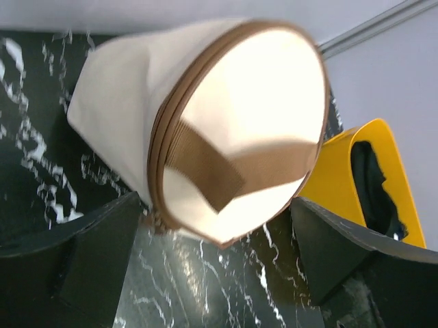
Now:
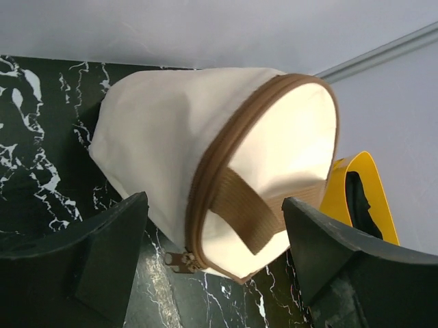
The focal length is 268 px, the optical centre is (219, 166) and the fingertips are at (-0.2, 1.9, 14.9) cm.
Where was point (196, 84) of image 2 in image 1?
[158, 41]
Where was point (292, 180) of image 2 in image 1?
[271, 141]
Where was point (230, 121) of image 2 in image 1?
[183, 72]
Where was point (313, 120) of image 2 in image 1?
[291, 73]
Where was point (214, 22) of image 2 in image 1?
out of view
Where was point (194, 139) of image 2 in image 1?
[151, 94]
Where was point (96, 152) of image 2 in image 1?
[72, 118]
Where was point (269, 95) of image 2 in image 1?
[225, 41]
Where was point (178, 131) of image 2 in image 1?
[141, 90]
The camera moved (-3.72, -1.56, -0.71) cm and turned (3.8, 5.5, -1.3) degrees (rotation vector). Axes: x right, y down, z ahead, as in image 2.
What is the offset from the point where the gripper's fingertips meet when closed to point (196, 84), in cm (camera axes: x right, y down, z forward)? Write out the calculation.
In image 1: (158, 41)
Lens distortion: small
Corrected for the turn = (158, 41) rotated by (-3.8, -5.5, 1.3) degrees = (135, 57)
Shift in x = 135 - 196 = -61 px
Pixels from centre = 135 - 219 = -84 px
Depth = (focal length · move right - pixels from centre · move ahead) / shift = (268 · (-3.72) - (-84) · (-0.71)) / (-61) = (-996.96 - 59.64) / (-61) = -1056.6 / (-61) = 17.3 cm
Right of the camera = (x - centre x) · depth / focal length = (196 - 219) · 17.3 / 268 = -1.5 cm
Down from the camera = (y - centre y) · depth / focal length = (84 - 166) · 17.3 / 268 = -5.3 cm
Offset = (right, down, depth) - fingertips = (-1.5, -5.3, 17.3) - (-0.2, 1.9, 14.9) = (-1.3, -7.2, 2.4) cm
Would closing now pinch that exact spot? no
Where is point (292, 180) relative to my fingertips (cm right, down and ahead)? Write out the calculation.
In image 1: (271, 141)
Lens distortion: small
Corrected for the turn = (271, 141) rotated by (-3.8, -5.5, 1.3) degrees = (245, 160)
Shift in x = 245 - 292 = -47 px
Pixels from centre = 245 - 219 = 26 px
Depth = (focal length · move right - pixels from centre · move ahead) / shift = (268 · (-3.72) - 26 · (-0.71)) / (-47) = (-996.96 - (-18.46)) / (-47) = -978.5 / (-47) = 20.8 cm
Right of the camera = (x - centre x) · depth / focal length = (292 - 219) · 20.8 / 268 = 5.7 cm
Down from the camera = (y - centre y) · depth / focal length = (180 - 166) · 20.8 / 268 = 1.1 cm
Offset = (right, down, depth) - fingertips = (5.7, 1.1, 20.8) - (-0.2, 1.9, 14.9) = (5.9, -0.8, 5.9) cm
Would closing now pinch that exact spot? no
